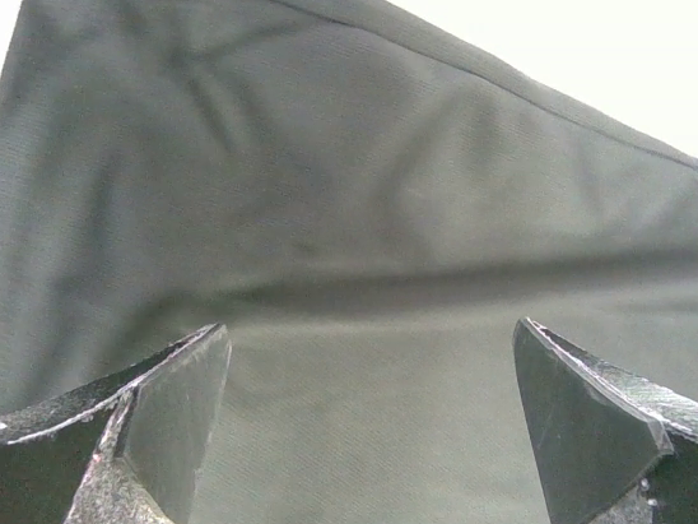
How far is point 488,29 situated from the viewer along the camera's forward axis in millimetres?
157

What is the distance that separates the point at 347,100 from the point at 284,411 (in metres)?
0.108

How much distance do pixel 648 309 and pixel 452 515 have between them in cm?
12.7

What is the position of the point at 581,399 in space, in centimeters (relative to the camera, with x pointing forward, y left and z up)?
(9.7, -4.7, -2.8)

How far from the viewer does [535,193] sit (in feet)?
0.591

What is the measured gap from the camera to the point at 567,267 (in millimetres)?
194

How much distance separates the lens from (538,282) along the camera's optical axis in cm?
19.2

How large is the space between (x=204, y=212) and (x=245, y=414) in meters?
0.073

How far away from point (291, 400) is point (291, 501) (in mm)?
45

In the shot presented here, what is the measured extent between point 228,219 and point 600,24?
14.2 cm

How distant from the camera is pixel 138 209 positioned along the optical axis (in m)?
0.146

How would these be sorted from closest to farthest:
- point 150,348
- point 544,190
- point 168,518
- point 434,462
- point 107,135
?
point 168,518
point 107,135
point 150,348
point 544,190
point 434,462

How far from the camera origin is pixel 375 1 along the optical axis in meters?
0.146

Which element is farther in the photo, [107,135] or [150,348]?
[150,348]

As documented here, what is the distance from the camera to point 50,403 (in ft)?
0.293

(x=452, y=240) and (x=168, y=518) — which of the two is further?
(x=452, y=240)

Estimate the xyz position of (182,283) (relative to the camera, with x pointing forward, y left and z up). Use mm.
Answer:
(156, 51, -7)

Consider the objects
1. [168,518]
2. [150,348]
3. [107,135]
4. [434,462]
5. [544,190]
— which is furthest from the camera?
[434,462]

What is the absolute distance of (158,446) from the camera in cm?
10.1

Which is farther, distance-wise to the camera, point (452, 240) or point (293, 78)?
point (452, 240)

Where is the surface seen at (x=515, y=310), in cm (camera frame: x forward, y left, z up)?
(19.4, -6.6, -1.9)

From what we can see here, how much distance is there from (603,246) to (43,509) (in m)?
0.197

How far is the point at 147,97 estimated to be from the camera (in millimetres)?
138
